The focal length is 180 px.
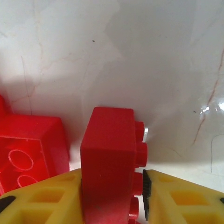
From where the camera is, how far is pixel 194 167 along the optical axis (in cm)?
9.5

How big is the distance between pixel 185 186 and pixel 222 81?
4.5 centimetres

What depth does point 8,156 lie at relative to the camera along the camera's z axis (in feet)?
0.28

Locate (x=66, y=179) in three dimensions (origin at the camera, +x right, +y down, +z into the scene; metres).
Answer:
(-0.019, 0.028, 0.077)

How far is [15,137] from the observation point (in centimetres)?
8.0

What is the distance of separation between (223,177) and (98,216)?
0.07 metres

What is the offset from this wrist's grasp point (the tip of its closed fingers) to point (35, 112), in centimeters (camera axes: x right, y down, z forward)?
(-4.4, -3.3, 0.6)

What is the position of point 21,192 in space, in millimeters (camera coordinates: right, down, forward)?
(-33, 29, 66)

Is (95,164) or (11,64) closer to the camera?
(95,164)

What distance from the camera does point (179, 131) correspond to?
3.46 inches

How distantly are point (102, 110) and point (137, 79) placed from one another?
2.2 centimetres

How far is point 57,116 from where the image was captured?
0.10 metres

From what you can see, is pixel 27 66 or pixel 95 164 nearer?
pixel 95 164

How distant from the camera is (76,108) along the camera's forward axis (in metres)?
0.09

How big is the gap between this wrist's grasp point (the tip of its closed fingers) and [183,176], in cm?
3.7

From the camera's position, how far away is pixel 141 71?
79 mm

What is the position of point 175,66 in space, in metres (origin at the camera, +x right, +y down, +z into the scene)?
(0.026, -0.019, 0.075)

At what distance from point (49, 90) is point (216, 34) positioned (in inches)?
3.02

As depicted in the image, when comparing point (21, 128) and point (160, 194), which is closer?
point (160, 194)

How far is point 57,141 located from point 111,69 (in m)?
0.04

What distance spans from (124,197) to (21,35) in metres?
0.08

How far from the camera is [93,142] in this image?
67 millimetres

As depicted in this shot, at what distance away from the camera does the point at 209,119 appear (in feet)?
0.27

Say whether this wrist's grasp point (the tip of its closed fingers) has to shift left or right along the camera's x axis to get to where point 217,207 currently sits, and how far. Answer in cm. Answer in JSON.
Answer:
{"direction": "right", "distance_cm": 3.1}
